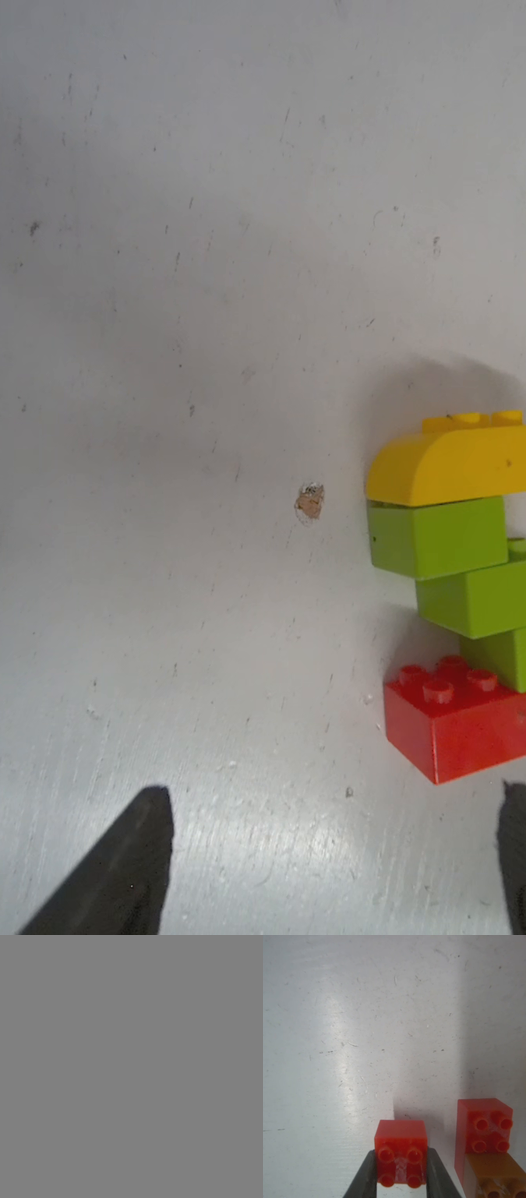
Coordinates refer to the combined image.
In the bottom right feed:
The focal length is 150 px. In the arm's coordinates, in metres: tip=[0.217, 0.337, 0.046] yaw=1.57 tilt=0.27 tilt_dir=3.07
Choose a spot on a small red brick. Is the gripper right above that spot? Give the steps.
Small red brick: at (401, 1140)
Where the gripper would land: (395, 1156)
Error right in the image ≈ 0.002 m
Error up in the image ≈ 0.016 m
Image right, in the arm's axes = (cos(yaw), sin(yaw)) = (cos(1.57), sin(1.57)) = (0.001, 1.000)
Image up, in the arm's axes = (-sin(yaw), cos(yaw)) = (-1.000, 0.001)
Move = error right × image right + error up × image up = 0.002 × (0.001, 1.000) + 0.016 × (-1.000, 0.001) = (-0.016, 0.002) m
Target = tip + move = (0.217, 0.337) + (-0.016, 0.002) = (0.201, 0.339) m
Length of the move = √((-0.016)² + 0.002²) = 0.016 m
Lined up (within 0.02 m)? 0.016 < 0.02, so yes
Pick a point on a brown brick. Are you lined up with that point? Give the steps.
Brown brick: at (497, 1171)
Where the gripper would land: (395, 1156)
Error right in the image ≈ 0.062 m
Error up in the image ≈ -0.005 m
Image right, in the arm's axes = (cos(yaw), sin(yaw)) = (cos(1.57), sin(1.57)) = (0.001, 1.000)
Image up, in the arm's axes = (-sin(yaw), cos(yaw)) = (-1.000, 0.001)
Move = error right × image right + error up × image up = 0.062 × (0.001, 1.000) + (-0.005) × (-1.000, 0.001) = (0.005, 0.062) m
Target = tip + move = (0.217, 0.337) + (0.005, 0.062) = (0.222, 0.399) m
Length of the move = √(0.005² + 0.062²) = 0.062 m
Lined up (within 0.02 m)? 0.062 ≥ 0.02, so no
